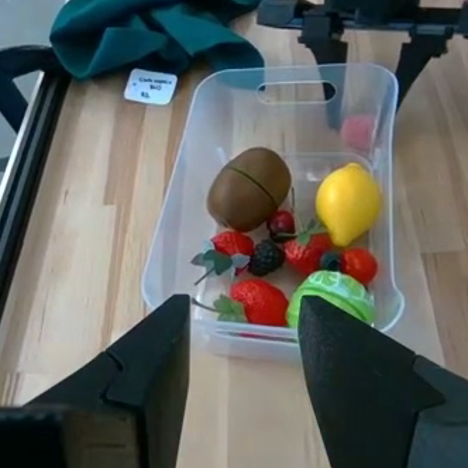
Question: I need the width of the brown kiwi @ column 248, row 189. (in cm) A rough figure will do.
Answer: approx. 5 cm

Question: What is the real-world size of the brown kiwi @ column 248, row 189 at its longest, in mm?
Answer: approx. 66 mm

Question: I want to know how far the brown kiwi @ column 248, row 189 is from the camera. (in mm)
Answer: approx. 317 mm

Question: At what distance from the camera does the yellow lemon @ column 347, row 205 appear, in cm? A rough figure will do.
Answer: approx. 30 cm

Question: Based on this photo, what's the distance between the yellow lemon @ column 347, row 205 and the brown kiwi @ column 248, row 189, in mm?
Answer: approx. 67 mm

